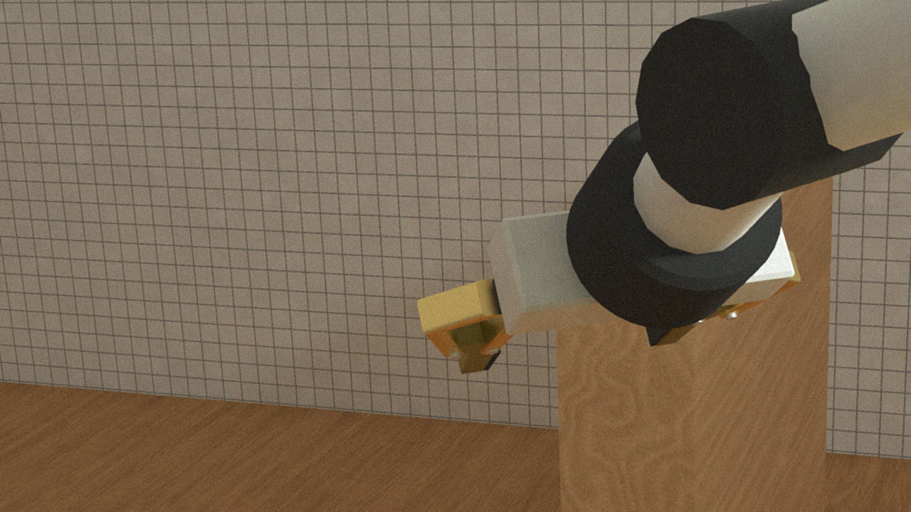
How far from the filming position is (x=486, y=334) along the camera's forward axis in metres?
0.60

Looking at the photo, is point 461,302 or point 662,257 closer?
point 662,257

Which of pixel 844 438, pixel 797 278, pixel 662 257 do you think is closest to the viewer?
pixel 662 257

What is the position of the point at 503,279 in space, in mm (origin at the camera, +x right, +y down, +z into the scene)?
(17, 8, 548)

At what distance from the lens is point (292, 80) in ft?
8.52

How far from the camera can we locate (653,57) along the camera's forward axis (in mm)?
435

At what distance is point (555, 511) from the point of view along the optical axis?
2338 mm

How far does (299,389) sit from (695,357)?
1.55 meters

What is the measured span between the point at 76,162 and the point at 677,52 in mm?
2464

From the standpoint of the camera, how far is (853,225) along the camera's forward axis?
93.58 inches

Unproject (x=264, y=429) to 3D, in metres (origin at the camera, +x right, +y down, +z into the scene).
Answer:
(-0.331, 0.300, 2.692)

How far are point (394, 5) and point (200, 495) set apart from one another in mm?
841

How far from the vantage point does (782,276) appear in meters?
0.55

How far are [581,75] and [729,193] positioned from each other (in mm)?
2037

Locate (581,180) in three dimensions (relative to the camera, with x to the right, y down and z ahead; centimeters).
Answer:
(20.2, -12.2, 249.2)

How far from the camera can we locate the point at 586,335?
1337 millimetres

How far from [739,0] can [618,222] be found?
1908mm

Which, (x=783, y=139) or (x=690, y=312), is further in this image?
(x=690, y=312)

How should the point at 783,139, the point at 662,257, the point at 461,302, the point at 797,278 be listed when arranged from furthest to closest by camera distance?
the point at 797,278
the point at 461,302
the point at 662,257
the point at 783,139

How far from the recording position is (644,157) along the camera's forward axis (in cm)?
50.4

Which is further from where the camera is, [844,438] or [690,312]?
[844,438]

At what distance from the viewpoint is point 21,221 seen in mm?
2850

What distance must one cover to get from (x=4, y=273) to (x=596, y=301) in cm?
252.1
